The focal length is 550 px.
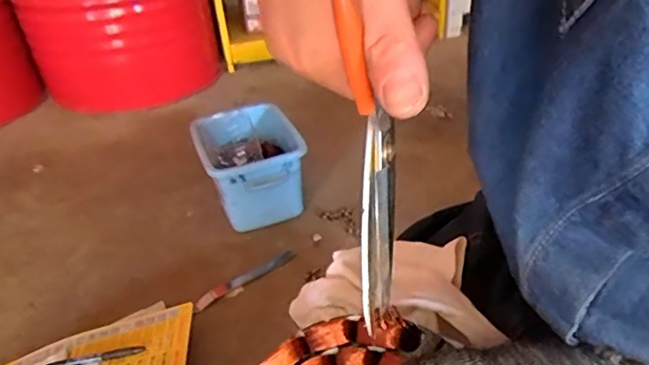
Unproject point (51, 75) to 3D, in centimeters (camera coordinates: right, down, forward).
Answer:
(-84.2, -32.8, 172.5)

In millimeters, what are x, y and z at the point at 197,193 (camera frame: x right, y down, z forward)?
(-287, 26, 1238)

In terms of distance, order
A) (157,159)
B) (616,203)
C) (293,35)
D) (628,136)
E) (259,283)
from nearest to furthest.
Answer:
1. (628,136)
2. (616,203)
3. (293,35)
4. (259,283)
5. (157,159)

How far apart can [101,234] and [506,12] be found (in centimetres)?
101.0

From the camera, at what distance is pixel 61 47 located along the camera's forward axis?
1.61 metres

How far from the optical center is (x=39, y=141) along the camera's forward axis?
1428 millimetres

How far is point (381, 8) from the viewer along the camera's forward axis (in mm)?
200

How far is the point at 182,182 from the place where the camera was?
128.3 centimetres

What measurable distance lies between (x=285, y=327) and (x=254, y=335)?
0.171 ft

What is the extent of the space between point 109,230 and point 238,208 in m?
0.27

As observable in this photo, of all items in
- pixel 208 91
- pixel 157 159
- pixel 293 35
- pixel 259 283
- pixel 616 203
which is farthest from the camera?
pixel 208 91

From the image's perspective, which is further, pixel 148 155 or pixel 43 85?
pixel 43 85

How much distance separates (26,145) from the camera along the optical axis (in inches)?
55.42

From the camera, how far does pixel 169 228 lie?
111.3cm

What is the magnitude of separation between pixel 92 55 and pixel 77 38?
0.06 metres

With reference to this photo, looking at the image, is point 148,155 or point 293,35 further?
point 148,155

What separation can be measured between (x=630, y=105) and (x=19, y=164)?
4.822 ft

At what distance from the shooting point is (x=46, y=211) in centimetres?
118.4

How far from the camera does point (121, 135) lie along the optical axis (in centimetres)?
149.4

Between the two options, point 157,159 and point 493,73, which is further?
point 157,159

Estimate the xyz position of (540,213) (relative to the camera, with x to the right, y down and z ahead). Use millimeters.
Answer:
(88, 13, 219)

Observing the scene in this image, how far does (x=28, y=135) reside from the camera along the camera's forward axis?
4.709ft

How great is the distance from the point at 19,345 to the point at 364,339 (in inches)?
32.13
